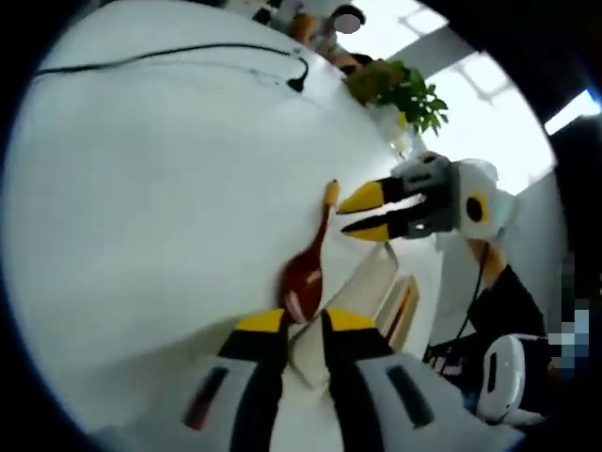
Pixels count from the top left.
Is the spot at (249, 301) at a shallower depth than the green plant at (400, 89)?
yes
